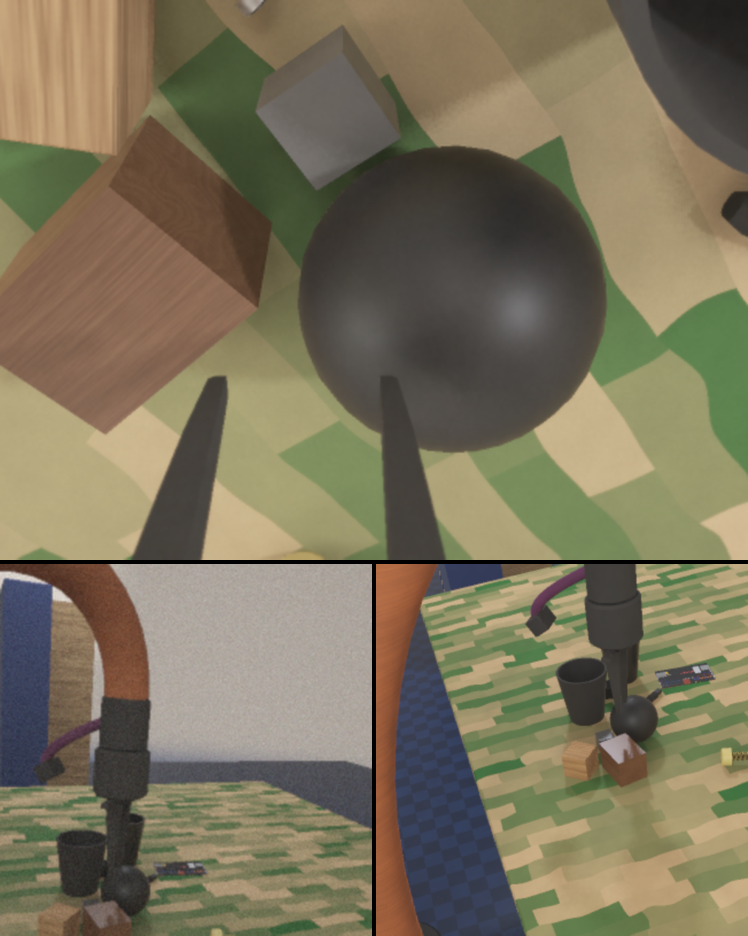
Find the distance between the block located at [329, 109] and the camera. I need it in millimeters.
Approx. 164 mm
What is the distance between the camera and the ball located at [453, 296]? I need it in millimeters.
Approx. 142 mm
point [608, 285] vs point [362, 376], which is further away
Point [608, 285]
Would point [693, 281] be more than 88 mm from the camera in this shot?
Yes
Estimate the camera's range to point [422, 123]. I need it in millimeters.
Approx. 189 mm
Let me know whether point [280, 272] is farther from the camera than 500 mm.
No
Tell me how far into the scene point [723, 448] sits, measured from the camera. I need it in millimeters.
Approx. 249 mm
